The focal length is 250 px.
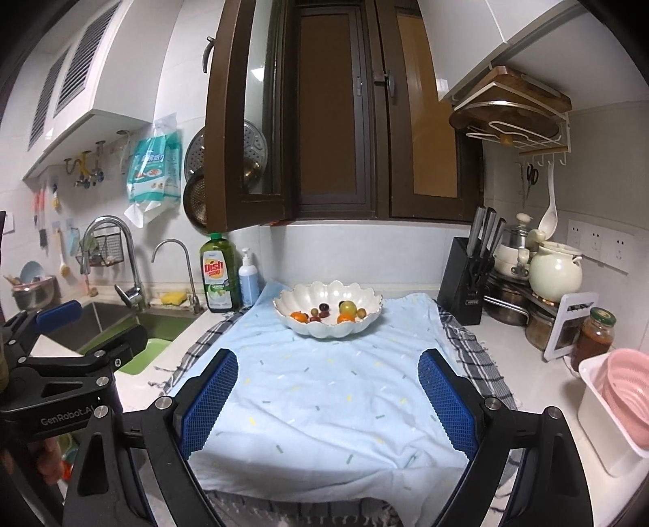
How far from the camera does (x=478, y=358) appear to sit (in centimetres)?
46.8

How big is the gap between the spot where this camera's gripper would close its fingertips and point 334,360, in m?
0.398

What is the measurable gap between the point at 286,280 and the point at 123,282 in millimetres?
800

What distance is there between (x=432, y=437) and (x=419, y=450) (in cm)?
3.6

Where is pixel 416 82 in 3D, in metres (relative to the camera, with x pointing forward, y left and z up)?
(0.642, -0.316, 0.701)

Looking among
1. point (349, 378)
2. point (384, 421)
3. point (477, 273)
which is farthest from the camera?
point (477, 273)

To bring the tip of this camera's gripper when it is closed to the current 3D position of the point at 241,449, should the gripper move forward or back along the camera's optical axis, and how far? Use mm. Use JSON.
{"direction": "forward", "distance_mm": 153}

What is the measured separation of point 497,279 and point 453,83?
596 mm

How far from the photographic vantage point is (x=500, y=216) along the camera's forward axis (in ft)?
2.260

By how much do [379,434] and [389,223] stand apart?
2.022ft

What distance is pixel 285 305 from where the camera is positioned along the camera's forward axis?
692 millimetres

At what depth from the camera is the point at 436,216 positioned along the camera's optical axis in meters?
0.786

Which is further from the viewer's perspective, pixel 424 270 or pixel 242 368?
pixel 424 270

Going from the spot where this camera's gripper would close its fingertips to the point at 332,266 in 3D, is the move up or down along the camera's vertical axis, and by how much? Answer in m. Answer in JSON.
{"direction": "up", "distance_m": 0.077}

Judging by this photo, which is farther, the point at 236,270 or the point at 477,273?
the point at 236,270

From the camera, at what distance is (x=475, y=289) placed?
595 mm

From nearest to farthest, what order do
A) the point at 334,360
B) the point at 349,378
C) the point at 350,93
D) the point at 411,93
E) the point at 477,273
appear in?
the point at 349,378 → the point at 334,360 → the point at 477,273 → the point at 411,93 → the point at 350,93

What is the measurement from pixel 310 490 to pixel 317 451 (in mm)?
63

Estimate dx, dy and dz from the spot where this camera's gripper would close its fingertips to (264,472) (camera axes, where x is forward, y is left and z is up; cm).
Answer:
(12.6, 8.6, -22.4)

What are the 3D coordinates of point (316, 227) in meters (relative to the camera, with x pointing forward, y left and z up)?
(0.755, 0.034, 0.159)

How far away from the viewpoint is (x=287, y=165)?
28.30 inches

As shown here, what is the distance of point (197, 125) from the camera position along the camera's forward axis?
660 mm

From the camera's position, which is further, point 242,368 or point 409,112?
point 409,112

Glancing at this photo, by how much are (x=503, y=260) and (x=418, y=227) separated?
0.944ft

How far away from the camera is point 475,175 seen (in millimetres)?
727

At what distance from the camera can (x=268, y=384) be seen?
430mm

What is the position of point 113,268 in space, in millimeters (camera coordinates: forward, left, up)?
(847, 997, 48)
